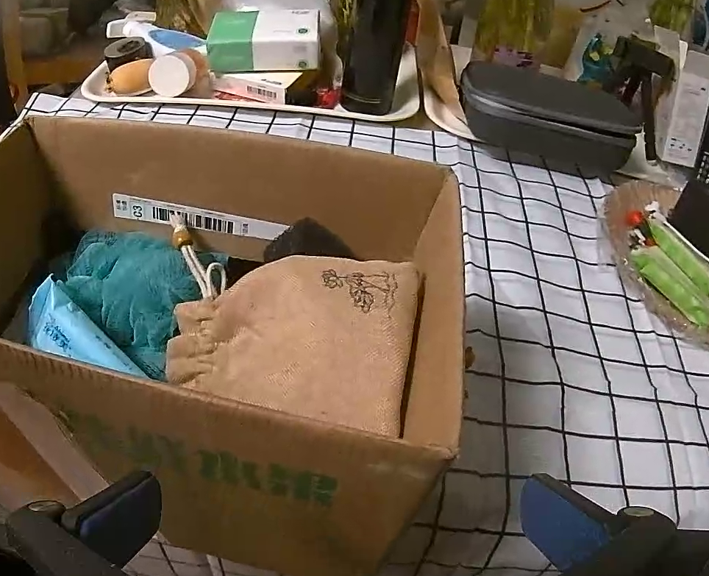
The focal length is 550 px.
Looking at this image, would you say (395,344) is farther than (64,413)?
Yes

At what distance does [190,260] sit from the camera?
0.957 feet

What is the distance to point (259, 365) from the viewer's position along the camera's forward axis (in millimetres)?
243

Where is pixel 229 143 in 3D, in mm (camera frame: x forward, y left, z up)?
(282, 66, 78)

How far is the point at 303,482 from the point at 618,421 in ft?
0.961

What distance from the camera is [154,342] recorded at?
276mm

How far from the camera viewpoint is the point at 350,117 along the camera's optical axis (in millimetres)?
631

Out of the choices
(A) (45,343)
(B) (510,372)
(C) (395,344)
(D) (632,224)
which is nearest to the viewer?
(C) (395,344)

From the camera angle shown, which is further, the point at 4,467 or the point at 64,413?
the point at 4,467

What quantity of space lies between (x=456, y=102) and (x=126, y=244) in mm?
457

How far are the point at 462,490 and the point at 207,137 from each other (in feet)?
0.851

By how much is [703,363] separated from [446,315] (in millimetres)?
363

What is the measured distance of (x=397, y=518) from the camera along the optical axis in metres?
0.194

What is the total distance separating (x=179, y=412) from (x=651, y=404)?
1.229ft

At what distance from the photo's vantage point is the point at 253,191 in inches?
11.73

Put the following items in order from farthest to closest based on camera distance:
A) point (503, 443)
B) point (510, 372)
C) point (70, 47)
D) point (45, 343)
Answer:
point (70, 47), point (510, 372), point (503, 443), point (45, 343)

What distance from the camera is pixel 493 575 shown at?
0.301 m

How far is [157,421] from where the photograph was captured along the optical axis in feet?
0.576

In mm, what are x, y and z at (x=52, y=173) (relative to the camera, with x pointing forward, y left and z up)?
(305, 188, 76)

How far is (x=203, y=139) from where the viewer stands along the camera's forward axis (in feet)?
0.928

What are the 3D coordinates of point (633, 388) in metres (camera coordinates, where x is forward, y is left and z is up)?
(0.402, -0.227, -0.076)

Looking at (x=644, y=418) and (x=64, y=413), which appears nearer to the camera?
(x=64, y=413)

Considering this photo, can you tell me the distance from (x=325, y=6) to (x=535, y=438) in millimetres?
604
